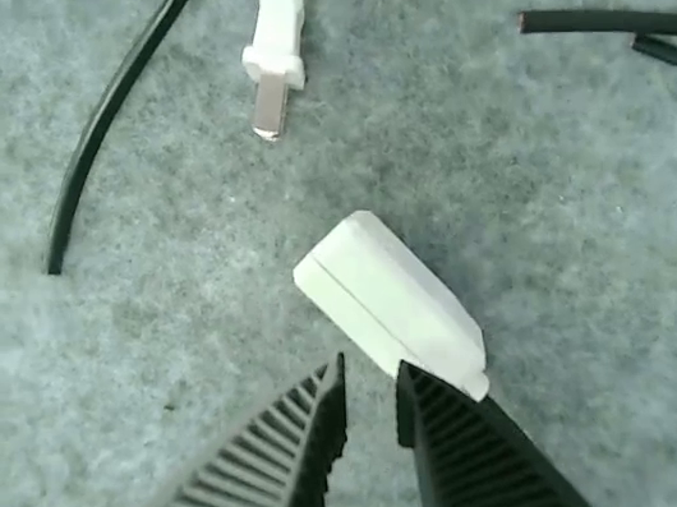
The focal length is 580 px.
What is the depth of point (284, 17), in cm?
12.3
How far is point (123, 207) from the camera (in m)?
0.139
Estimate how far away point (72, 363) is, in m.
0.143
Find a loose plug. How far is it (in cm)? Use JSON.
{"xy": [272, 56], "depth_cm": 12.1}
